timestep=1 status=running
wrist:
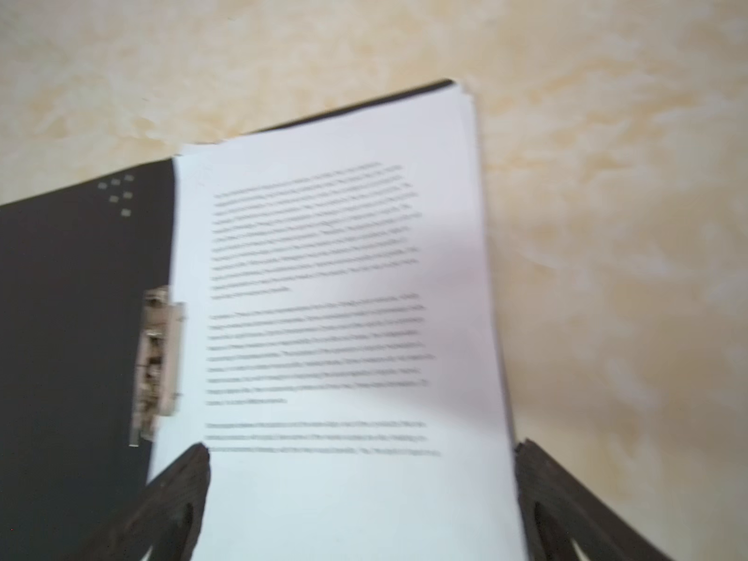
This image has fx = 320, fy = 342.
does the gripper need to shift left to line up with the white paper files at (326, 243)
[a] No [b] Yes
[b] Yes
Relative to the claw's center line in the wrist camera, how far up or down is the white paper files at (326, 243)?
up: 1.4cm
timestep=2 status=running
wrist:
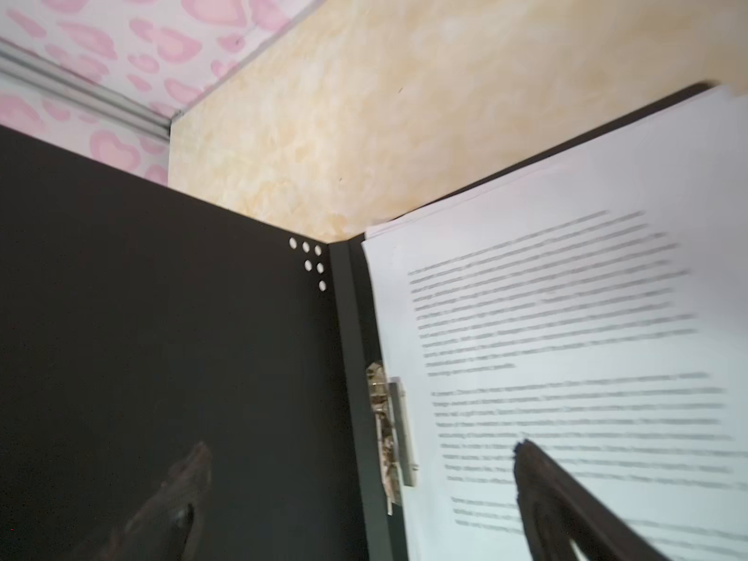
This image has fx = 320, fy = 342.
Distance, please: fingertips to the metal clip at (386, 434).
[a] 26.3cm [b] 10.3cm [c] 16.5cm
[c] 16.5cm
